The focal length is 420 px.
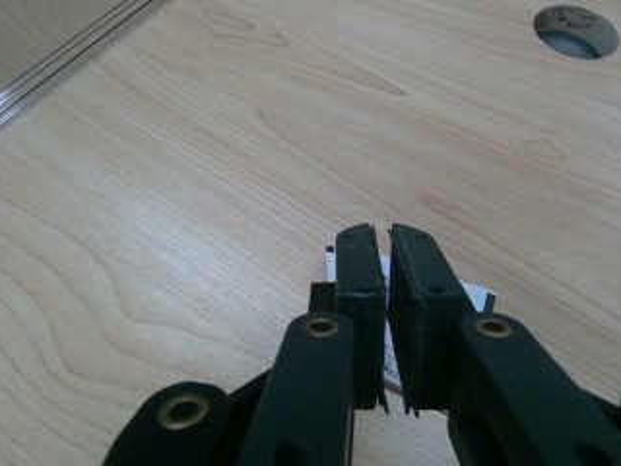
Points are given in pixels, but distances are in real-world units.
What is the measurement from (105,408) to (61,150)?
121 millimetres

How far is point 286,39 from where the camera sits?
0.236 m

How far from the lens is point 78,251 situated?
0.177 metres

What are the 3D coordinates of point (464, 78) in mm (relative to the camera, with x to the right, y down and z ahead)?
(82, -82, 217)

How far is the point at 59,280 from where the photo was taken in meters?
0.171

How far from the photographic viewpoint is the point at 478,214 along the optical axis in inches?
6.99

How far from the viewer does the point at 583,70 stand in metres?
0.218

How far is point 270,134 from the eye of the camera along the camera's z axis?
203 mm

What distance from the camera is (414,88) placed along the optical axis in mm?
215

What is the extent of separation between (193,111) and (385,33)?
11.6 cm

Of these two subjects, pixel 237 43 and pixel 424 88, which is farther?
pixel 237 43

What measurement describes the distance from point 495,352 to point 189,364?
0.390 ft

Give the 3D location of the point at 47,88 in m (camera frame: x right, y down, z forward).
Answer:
(-0.132, -0.073, 0.223)

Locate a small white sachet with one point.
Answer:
(474, 294)

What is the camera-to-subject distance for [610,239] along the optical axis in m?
0.169

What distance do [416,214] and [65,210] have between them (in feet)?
0.490

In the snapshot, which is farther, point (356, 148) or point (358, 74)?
point (358, 74)

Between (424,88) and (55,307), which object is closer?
(55,307)
